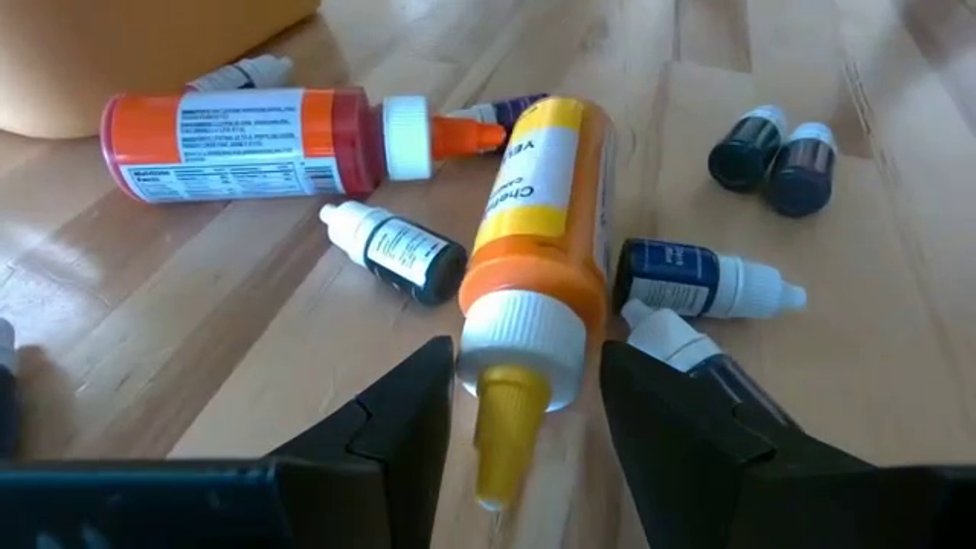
How far is the yellow-capped orange bottle at column 534, row 287 displaced vertically from the end effector's aim, in the end effector frame (centimeters)? Round it.
up 2 centimetres
